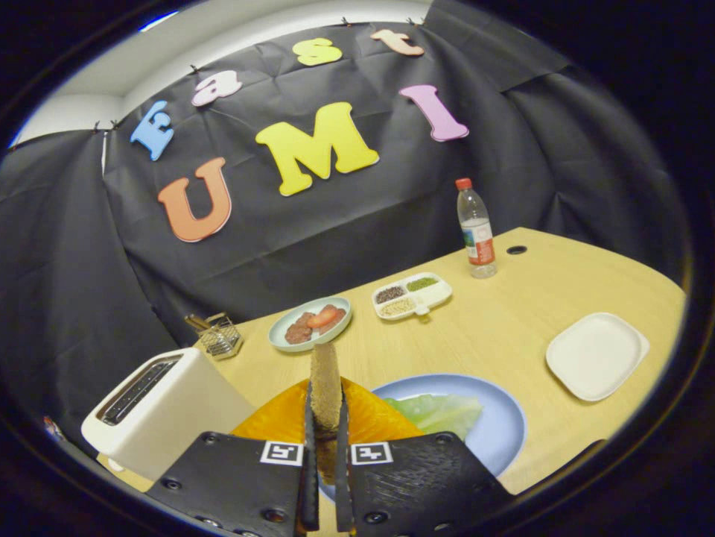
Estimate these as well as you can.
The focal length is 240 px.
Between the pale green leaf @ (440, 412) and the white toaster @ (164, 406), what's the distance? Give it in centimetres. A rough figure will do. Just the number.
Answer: 26
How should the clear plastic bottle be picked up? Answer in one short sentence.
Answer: Grip it gently around the middle and keep it upright so the thin plastic isn't crushed.
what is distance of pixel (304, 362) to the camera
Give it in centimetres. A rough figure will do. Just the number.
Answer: 40
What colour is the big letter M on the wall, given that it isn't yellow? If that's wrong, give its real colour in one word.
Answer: Yellow
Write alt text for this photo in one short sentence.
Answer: A gripper holds a slice of bread over a table with a toaster, plates of food and a bottle, in front of a black backdrop with colourful letters.
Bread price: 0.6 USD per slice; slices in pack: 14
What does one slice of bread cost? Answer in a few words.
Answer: 0.6 USD per slice
